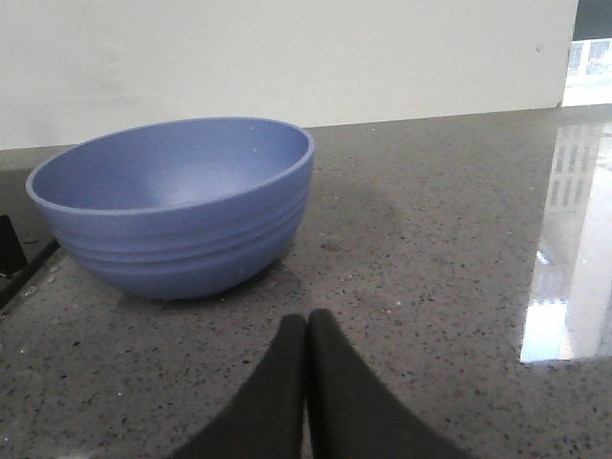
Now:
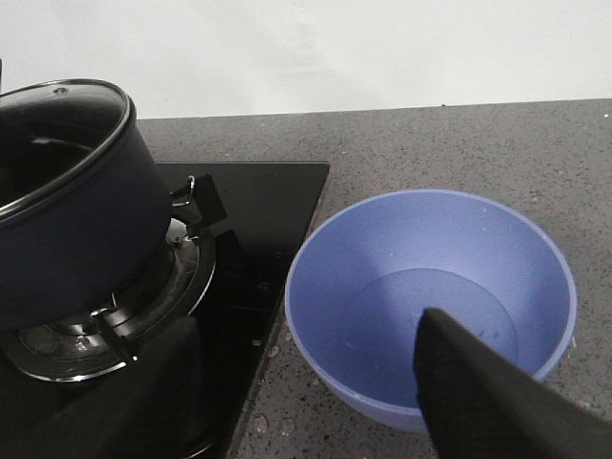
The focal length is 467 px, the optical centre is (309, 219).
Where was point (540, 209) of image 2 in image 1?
[320, 176]
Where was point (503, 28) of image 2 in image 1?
[287, 62]
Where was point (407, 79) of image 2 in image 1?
[213, 108]
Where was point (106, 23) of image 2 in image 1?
out of view
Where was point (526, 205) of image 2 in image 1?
hidden
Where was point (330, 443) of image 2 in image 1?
[80, 347]
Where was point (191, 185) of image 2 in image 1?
out of view
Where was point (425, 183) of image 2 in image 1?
hidden
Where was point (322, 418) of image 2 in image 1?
[73, 327]
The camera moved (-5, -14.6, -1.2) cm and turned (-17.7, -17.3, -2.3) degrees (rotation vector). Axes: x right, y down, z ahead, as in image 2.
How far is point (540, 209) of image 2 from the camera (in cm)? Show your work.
Match in image 1: (320, 176)
Lens distortion: small
With the camera's turn undone = (320, 176) rotated by (17.7, 17.3, 2.3) degrees = (480, 16)
Shift in y = 16 - 209 = -193 px
Pixels from centre = 16 - 219 = -203 px
Depth = (focal length * move down - pixels from centre * move ahead) / shift = (467 * (-14.6) - (-203) * (-1.2)) / (-193) = (-6818.2 - 243.6) / (-193) = -7061.8 / (-193) = 36.6 cm
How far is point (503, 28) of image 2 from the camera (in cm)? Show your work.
Match in image 1: (287, 62)
Lens distortion: small
With the camera's turn undone = (287, 62) rotated by (17.7, 17.3, 2.3) degrees = (452, -133)
Shift in y = -133 - 28 = -161 px
Pixels from centre = -133 - 219 = -352 px
Depth = (focal length * move down - pixels from centre * move ahead) / shift = (467 * (-14.6) - (-352) * (-1.2)) / (-161) = (-6818.2 - 422.4) / (-161) = -7240.6 / (-161) = 45.0 cm
